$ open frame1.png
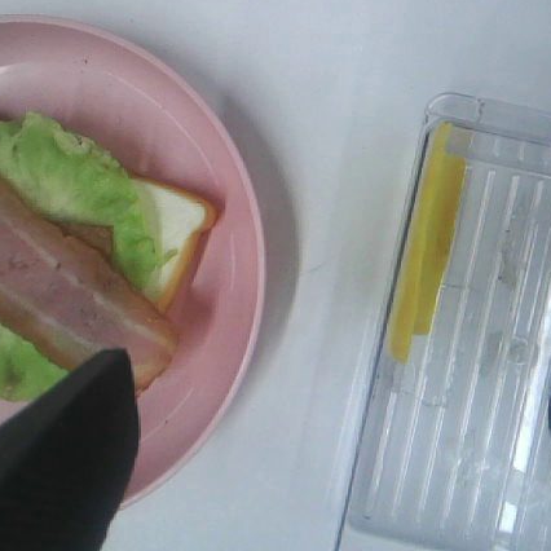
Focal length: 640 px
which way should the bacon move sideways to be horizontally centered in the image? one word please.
right
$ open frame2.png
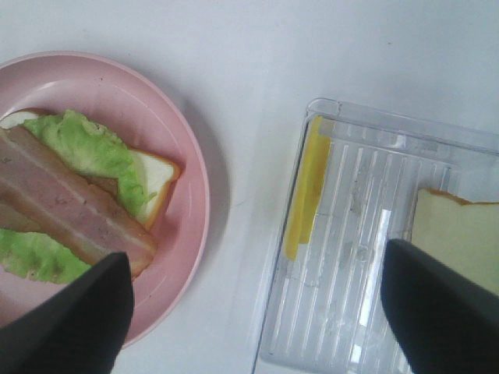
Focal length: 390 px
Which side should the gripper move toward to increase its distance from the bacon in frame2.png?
right
